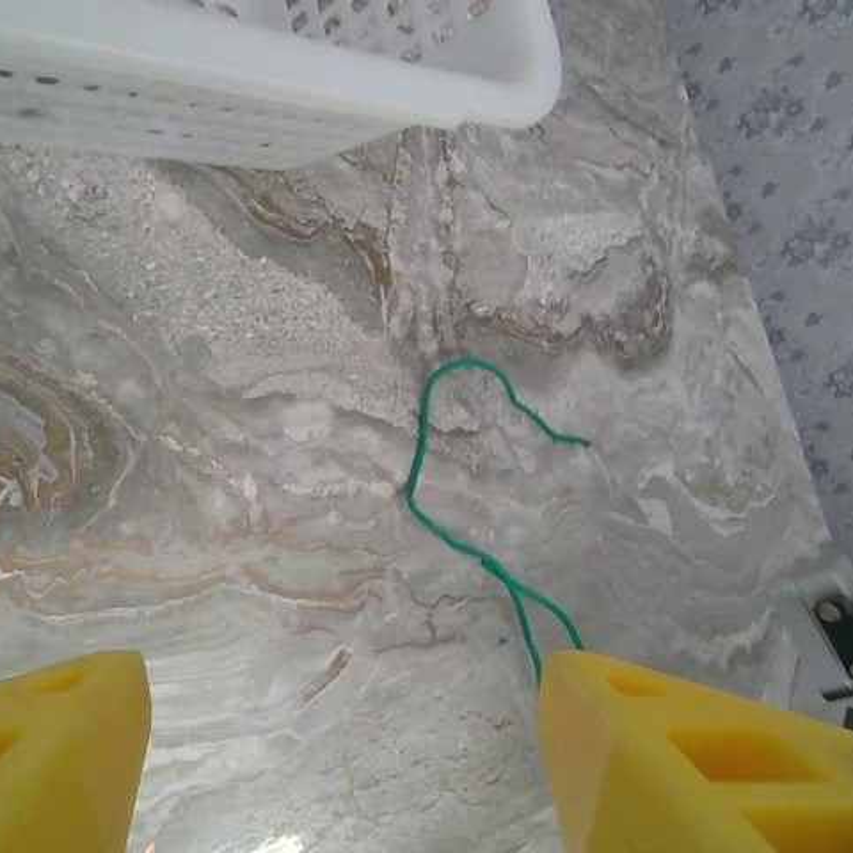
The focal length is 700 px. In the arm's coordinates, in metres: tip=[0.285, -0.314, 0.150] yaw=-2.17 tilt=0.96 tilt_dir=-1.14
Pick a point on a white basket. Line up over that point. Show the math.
White basket: pixel (267, 84)
Spot straight below the gripper: (63, 678)
Error right in the image ≈ -0.003 m
Error up in the image ≈ 0.121 m
Image right, in the arm's axes = (cos(yaw), sin(yaw)) = (cos(-2.17), sin(-2.17)) = (-0.564, -0.826)
Image up, in the arm's axes = (-sin(yaw), cos(yaw)) = (0.826, -0.564)
Move = error right * image right + error up * image up = -0.003 * (-0.564, -0.826) + 0.121 * (0.826, -0.564) = (0.102, -0.066) m
Goal = tip + move = (0.285, -0.314) + (0.102, -0.066) = (0.387, -0.380) m
Length of the move = sqrt(0.102^2 + (-0.066)^2) = 0.121 m
Lined up before the move (within 0.02 m)? 0.121 >= 0.02, so no
